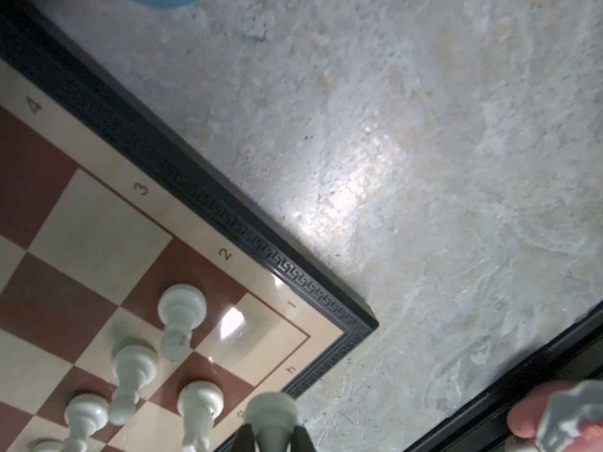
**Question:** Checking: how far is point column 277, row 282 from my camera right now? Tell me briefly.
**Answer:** Approximately 4.3 inches.

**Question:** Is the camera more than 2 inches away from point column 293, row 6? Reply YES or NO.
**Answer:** YES

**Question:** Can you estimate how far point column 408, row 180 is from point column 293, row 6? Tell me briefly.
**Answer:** Close to 2.6 inches.

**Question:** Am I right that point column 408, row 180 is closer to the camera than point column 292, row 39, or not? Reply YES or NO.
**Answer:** NO

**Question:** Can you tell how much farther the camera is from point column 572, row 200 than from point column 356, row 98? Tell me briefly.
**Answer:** 1.3 inches, approximately.

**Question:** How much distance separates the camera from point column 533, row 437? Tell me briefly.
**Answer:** Close to 6.3 inches.

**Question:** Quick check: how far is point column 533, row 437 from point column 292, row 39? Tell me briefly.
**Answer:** About 7.8 inches.

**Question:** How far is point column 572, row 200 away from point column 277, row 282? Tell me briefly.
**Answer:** Close to 4.9 inches.

